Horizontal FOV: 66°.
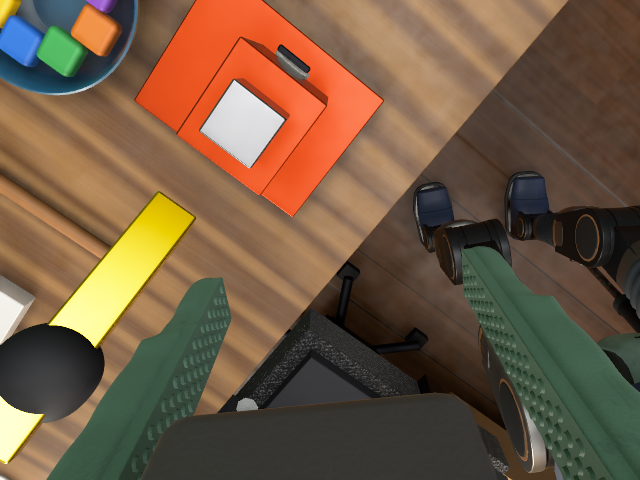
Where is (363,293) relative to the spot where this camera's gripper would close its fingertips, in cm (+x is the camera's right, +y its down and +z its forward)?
(12.4, 14.6, 130.7)

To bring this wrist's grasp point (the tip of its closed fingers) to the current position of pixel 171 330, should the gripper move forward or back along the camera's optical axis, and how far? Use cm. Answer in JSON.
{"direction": "back", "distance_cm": 3.3}

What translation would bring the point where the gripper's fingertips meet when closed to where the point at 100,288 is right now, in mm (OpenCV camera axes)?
(-145, 15, 138)

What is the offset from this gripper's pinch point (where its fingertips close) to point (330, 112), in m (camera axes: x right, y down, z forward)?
(0.004, -0.156, 0.371)

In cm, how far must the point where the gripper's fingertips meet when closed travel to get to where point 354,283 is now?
130.6

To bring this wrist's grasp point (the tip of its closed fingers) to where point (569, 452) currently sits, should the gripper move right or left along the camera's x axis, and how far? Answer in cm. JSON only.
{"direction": "right", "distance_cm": 3.8}

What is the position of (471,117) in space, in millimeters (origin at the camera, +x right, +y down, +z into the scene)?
(403, -326, 1299)

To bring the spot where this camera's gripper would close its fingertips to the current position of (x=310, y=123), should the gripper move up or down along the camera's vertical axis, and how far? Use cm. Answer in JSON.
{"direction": "up", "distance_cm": 11.5}

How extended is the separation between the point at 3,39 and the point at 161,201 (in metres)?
0.31

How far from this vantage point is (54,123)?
0.57 metres

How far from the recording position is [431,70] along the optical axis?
1.771 feet

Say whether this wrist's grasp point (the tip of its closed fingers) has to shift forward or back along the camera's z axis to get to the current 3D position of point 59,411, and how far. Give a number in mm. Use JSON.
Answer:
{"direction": "forward", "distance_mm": 116}

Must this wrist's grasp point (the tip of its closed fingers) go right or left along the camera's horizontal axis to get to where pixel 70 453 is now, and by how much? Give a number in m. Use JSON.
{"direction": "left", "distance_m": 0.056}

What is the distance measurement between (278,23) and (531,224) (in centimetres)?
96.3

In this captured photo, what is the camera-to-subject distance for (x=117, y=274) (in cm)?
31.2

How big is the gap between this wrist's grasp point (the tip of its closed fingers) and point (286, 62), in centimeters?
29.5

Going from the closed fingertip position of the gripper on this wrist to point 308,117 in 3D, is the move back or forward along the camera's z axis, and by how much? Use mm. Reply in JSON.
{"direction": "forward", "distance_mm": 247}

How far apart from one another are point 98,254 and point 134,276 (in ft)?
1.06

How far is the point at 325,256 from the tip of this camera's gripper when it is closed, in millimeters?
447

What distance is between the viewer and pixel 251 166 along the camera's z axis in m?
0.39
